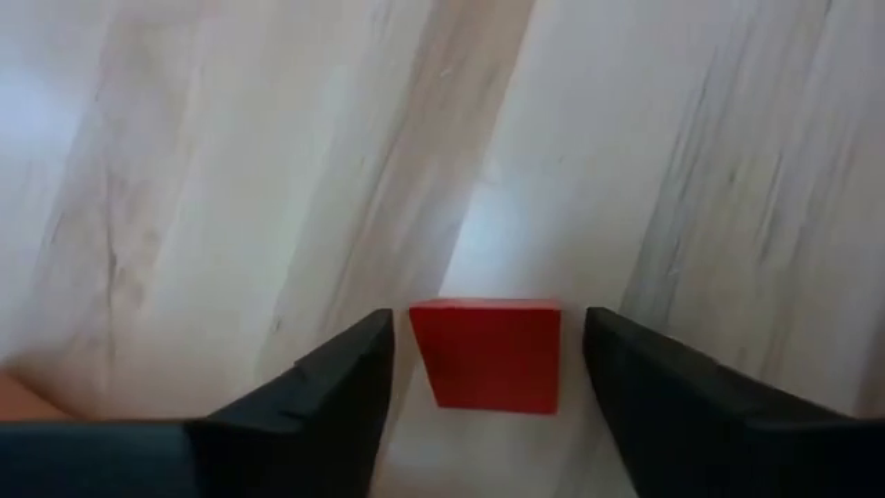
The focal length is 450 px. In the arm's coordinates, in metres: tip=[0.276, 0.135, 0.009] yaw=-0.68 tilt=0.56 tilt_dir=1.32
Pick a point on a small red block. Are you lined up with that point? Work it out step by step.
Small red block: pixel (487, 338)
Going straight down, the gripper lands at: (487, 330)
Error right in the image ~ 0.000 m
Error up in the image ~ -0.001 m
Image right, in the arm's axes = (cos(yaw), sin(yaw)) = (cos(-0.68), sin(-0.68)) = (0.778, -0.629)
Image up, in the arm's axes = (-sin(yaw), cos(yaw)) = (0.629, 0.778)
Move = error right * image right + error up * image up = 0.000 * (0.778, -0.629) + (-0.001) * (0.629, 0.778) = (-0.001, -0.001) m
Target = tip + move = (0.276, 0.135) + (-0.001, -0.001) = (0.275, 0.134) m
Length of the move = sqrt((-0.001)**2 + (-0.001)**2) = 0.001 m
Lined up (within 0.02 m)? 0.001 < 0.02, so yes
